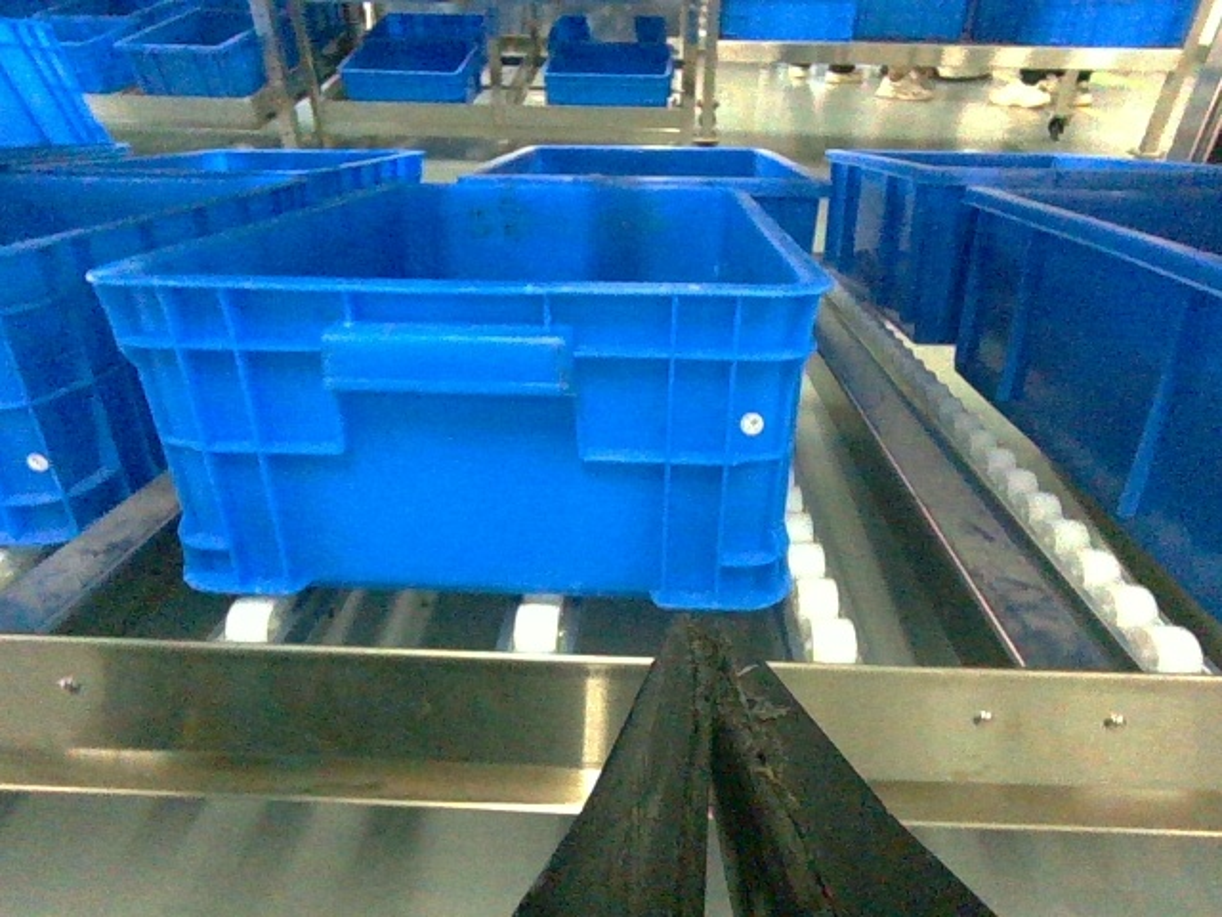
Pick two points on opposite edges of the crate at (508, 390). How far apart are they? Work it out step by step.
Real size ≈ 29.5 cm
Endpoints: (142, 378), (796, 401)
Apparent size = √((796 − 142)² + (401 − 378)²) = 654 px
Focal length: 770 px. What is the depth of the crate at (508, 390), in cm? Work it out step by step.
Distance = focal length × real size ÷ apparent size = 770 × 29.5 ÷ 654 = 34.7 cm
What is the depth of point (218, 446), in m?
0.352
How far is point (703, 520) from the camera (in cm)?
36.2
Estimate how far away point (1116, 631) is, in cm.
40.4
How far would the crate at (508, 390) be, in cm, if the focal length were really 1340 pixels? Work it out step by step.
Distance = focal length × real size ÷ apparent size = 1340 × 29.5 ÷ 654 = 60.4 cm
